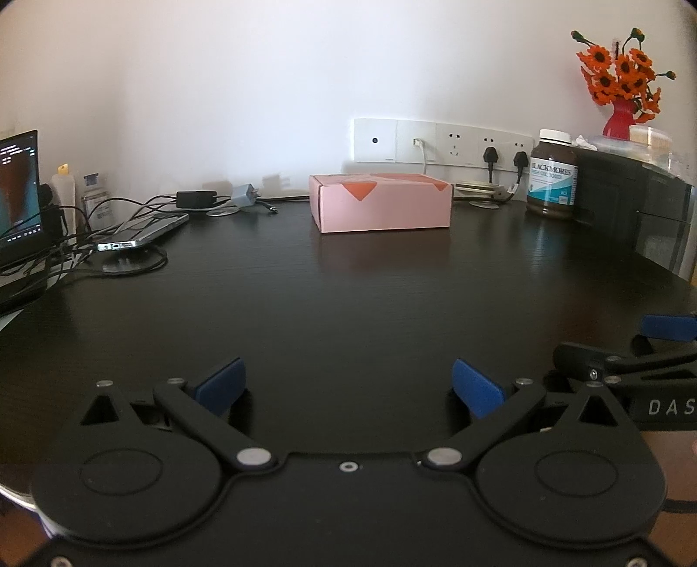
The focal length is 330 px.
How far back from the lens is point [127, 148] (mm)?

The camera sees point [127, 148] at a depth of 535mm.

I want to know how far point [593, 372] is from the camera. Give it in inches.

Point [593, 372] lies at roughly 4.5in from the camera.

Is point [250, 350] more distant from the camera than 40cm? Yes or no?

No.

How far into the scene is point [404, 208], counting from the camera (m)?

Relative to the camera, point [404, 208] sits at a depth of 0.392m.

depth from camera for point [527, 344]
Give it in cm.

Measured from the camera, point [527, 344] is 18.1cm away.

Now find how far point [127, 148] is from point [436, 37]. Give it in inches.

Between point [436, 37] and point [127, 148], the distance is 27.4in.

